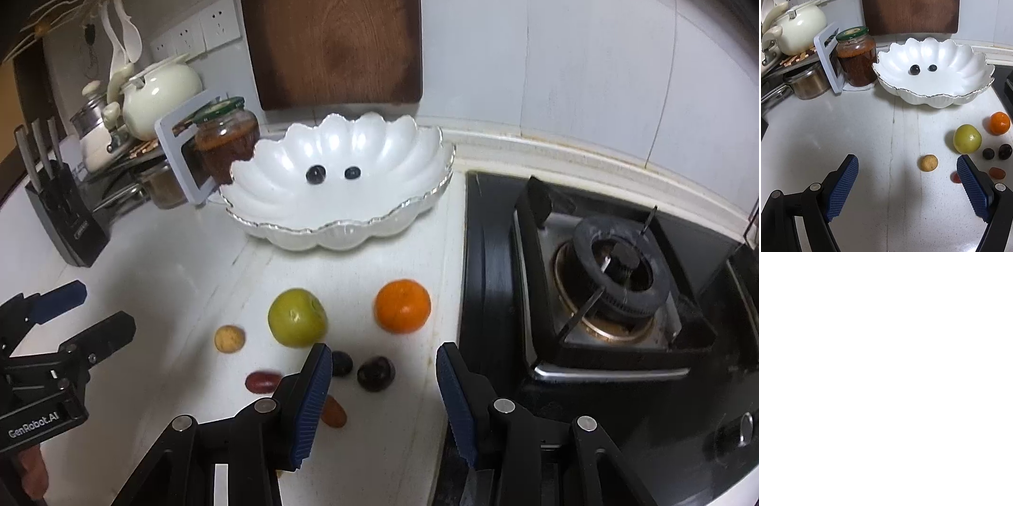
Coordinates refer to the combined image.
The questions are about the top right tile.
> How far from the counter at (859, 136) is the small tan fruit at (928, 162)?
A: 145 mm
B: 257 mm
A
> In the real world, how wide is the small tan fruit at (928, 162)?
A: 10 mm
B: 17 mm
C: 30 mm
C
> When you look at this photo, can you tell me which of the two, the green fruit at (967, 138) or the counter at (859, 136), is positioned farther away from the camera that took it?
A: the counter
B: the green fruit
A
